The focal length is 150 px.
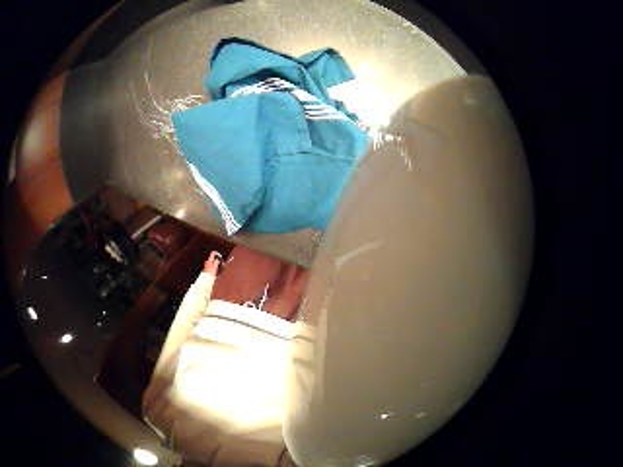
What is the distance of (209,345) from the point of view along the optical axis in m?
0.257

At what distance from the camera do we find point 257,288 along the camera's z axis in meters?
0.409

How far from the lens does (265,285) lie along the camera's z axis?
42.0cm

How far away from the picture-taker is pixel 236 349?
0.835 feet

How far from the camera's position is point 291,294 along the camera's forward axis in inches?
16.31

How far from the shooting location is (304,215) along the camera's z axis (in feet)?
0.868

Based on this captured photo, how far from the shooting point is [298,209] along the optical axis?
10.19 inches

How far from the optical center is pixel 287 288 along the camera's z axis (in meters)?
0.423

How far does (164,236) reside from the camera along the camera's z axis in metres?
1.074
